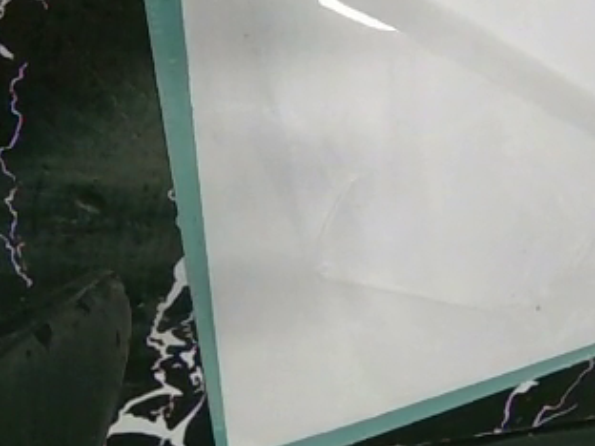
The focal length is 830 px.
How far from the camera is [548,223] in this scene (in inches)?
9.81

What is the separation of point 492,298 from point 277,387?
0.239 feet

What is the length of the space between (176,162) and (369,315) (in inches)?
3.14

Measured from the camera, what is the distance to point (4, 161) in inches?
7.12

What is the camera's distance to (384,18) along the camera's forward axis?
0.19m

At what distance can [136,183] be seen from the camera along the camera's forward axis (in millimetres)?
194

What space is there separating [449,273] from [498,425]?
0.276 feet

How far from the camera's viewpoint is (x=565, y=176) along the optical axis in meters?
0.24

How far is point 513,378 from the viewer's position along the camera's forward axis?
285 mm

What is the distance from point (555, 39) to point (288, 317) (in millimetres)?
105

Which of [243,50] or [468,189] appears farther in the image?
[468,189]

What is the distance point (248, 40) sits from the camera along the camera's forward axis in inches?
7.27

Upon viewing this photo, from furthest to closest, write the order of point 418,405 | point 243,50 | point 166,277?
1. point 418,405
2. point 166,277
3. point 243,50

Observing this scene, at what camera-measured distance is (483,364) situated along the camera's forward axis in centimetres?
27.4

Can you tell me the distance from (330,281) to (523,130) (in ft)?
0.22

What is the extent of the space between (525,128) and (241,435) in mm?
122

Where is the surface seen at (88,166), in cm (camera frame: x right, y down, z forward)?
(-4.6, -1.3, 18.8)

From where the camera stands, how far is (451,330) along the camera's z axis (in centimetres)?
25.9

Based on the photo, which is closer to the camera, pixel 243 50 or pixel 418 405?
pixel 243 50

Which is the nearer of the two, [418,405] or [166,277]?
[166,277]

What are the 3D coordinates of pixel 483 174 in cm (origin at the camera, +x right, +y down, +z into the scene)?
(5.3, -1.4, 22.9)

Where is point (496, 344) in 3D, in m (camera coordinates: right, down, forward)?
(0.067, 0.040, 0.270)

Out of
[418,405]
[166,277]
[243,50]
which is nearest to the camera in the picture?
[243,50]
